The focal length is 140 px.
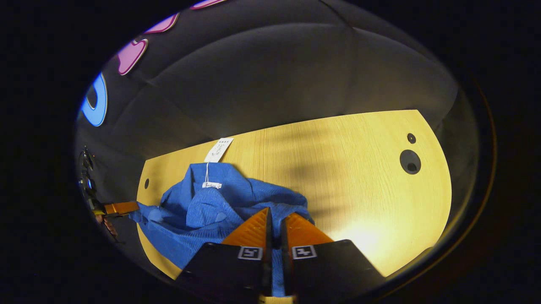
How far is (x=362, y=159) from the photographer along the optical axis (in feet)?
0.72

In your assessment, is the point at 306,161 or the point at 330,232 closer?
the point at 330,232

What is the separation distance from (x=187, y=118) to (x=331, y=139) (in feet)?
1.12

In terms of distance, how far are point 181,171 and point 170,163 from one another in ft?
0.34

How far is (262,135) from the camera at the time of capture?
0.32 metres

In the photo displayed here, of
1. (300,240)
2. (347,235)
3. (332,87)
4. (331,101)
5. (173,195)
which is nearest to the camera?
(300,240)

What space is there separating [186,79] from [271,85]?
0.551ft

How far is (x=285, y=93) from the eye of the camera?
0.24 metres

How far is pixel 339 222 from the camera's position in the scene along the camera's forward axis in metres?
0.18

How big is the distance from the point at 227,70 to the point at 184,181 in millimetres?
311

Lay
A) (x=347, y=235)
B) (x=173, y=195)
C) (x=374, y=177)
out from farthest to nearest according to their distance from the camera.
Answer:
(x=173, y=195), (x=374, y=177), (x=347, y=235)

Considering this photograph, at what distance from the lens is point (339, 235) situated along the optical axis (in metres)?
0.17

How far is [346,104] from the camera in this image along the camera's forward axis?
0.874 ft

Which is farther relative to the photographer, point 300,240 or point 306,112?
point 306,112

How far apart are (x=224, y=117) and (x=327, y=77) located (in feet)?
0.81

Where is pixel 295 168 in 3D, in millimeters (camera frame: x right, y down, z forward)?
(43, 26, 254)

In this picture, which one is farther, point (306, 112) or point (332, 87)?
point (306, 112)

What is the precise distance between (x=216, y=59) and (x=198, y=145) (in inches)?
11.86

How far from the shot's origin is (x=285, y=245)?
0.07m

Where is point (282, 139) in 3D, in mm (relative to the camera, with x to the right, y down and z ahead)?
(22, -42, 298)

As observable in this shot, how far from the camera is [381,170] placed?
0.638 feet

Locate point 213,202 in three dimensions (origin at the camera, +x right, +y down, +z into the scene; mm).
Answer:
(-97, 87, 195)

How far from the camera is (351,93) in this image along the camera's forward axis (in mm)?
234
